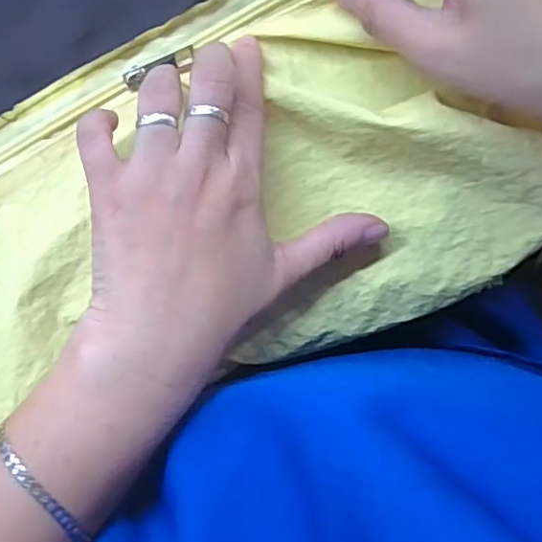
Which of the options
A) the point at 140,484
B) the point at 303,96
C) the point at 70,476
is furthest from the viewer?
the point at 303,96

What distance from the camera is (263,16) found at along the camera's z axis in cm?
27.0

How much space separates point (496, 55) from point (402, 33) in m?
0.038

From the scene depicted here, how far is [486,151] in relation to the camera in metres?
0.263

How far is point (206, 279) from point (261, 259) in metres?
0.030

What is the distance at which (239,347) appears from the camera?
290 mm

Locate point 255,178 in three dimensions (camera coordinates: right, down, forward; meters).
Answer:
(-0.008, -0.040, 0.247)

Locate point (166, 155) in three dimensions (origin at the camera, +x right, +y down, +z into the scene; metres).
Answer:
(-0.043, -0.047, 0.228)

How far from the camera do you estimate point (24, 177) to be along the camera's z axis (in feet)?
0.884

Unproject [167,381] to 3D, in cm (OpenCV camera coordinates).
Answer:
(-4.0, 4.1, 22.1)

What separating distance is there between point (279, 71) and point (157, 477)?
187 mm

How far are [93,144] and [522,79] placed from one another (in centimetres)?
16.4

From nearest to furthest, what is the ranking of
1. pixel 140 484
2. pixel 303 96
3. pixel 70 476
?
pixel 70 476 < pixel 140 484 < pixel 303 96

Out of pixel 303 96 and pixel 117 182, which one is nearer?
pixel 117 182

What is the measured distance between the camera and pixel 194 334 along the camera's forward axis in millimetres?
227

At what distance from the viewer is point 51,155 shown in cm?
26.8

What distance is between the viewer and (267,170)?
28.1 centimetres

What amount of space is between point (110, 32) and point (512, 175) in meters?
0.195

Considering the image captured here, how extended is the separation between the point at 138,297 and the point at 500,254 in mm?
175

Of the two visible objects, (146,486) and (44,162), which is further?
(44,162)

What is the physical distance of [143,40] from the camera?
0.262 metres

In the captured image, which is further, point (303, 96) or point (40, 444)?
point (303, 96)

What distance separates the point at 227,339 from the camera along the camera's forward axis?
0.784ft
